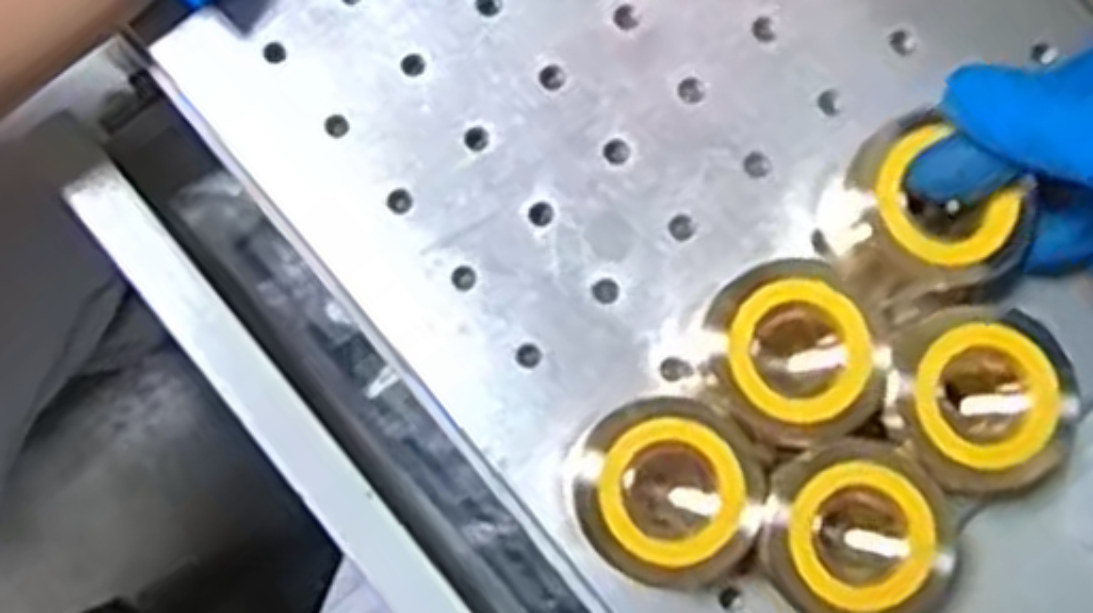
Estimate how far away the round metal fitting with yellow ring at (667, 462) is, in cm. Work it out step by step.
Endpoints: (572, 493), (765, 493)
Actual size ≈ 4.4 cm
Size in pixels = 765 - 572 = 193 px
Focal length ≈ 1470 px
Depth = focal length * actual size / size in pixels = 1470 * 4.4 / 193 = 33.5 cm
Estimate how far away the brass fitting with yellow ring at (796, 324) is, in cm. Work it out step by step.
Endpoints: (790, 259), (790, 448)
Actual size ≈ 4.4 cm
Size in pixels = 448 - 259 = 189 px
Depth = focal length * actual size / size in pixels = 1470 * 4.4 / 189 = 34.2 cm
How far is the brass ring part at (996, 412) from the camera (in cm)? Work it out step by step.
Endpoints: (985, 307), (985, 495)
Actual size ≈ 4.3 cm
Size in pixels = 495 - 307 = 188 px
Depth = focal length * actual size / size in pixels = 1470 * 4.3 / 188 = 33.6 cm
